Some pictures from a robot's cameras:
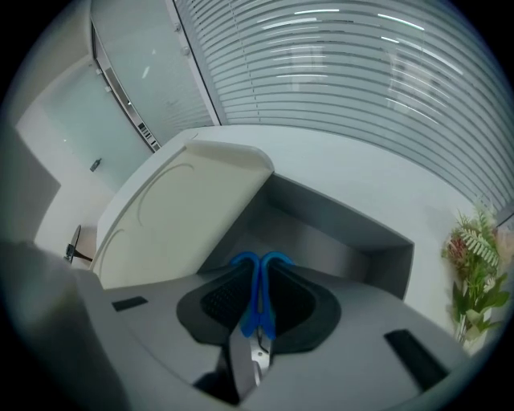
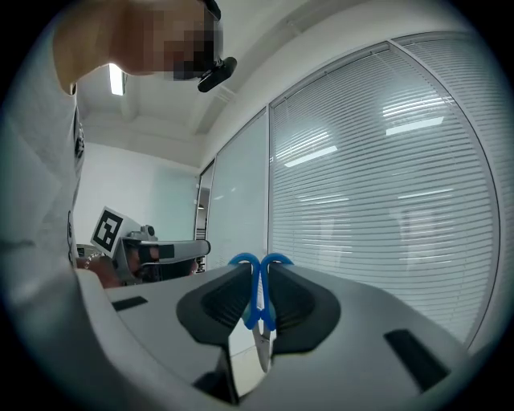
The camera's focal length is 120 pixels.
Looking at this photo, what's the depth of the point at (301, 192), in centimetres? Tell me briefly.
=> 60.5 cm or so.
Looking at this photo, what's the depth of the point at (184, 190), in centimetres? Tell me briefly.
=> Roughly 208.4 cm from the viewpoint.
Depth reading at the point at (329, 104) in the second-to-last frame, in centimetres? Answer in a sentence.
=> It's 19.4 cm away.
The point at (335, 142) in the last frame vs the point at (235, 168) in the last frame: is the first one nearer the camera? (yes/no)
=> Yes.
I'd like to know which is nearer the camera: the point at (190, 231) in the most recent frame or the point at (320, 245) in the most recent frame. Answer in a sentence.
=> The nearer one is the point at (320, 245) in the most recent frame.
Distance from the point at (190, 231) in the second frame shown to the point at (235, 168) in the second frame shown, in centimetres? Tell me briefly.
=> Estimated: 163.0 cm.
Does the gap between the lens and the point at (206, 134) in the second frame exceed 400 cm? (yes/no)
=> No.
